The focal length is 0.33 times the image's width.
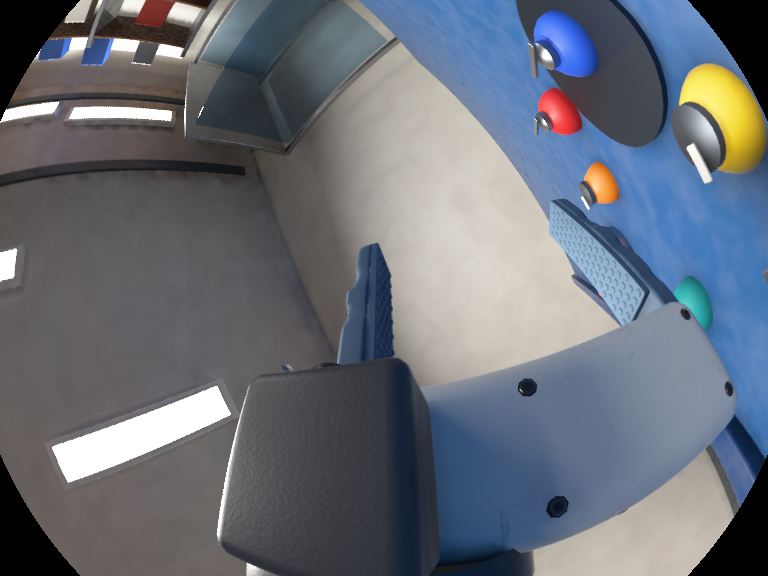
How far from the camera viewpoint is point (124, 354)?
1.18 meters

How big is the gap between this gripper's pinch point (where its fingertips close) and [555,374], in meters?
0.10

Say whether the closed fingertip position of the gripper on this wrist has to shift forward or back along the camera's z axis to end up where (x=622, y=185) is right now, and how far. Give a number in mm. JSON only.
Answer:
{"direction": "forward", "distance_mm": 79}

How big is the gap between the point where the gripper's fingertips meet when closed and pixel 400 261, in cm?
214.1

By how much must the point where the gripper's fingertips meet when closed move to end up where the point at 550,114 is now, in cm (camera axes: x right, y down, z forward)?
(23.0, -22.5, 10.1)

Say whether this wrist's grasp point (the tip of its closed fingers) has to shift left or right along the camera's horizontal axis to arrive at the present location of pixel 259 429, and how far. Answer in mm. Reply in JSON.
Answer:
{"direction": "left", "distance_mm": 21}

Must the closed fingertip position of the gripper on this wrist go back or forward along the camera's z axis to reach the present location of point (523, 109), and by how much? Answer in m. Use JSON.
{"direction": "forward", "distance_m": 0.271}

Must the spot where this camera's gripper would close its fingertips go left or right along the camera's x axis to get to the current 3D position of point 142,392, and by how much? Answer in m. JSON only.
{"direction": "left", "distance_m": 1.869}

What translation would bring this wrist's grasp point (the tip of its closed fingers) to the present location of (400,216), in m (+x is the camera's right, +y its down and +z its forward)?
(0.146, -0.620, 2.047)

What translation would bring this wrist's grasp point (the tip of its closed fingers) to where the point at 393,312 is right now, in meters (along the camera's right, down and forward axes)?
(0.089, 0.249, 2.253)

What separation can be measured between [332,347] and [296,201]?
1.85 meters

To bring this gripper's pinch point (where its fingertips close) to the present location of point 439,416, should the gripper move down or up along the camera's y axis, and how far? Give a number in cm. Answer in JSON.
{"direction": "down", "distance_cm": 4.3}

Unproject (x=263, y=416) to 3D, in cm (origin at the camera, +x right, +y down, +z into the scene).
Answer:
(-2.0, 2.1, 3.4)

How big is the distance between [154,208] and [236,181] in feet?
4.17

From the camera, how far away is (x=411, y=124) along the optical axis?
195.2 cm

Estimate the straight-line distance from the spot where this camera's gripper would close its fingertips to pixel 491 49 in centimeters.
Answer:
49.5

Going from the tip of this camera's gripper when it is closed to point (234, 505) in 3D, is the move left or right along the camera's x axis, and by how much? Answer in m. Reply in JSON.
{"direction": "left", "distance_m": 0.023}

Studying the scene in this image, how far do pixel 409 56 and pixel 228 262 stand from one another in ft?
9.43

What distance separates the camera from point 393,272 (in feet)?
7.60

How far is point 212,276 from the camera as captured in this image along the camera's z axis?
2.13 metres
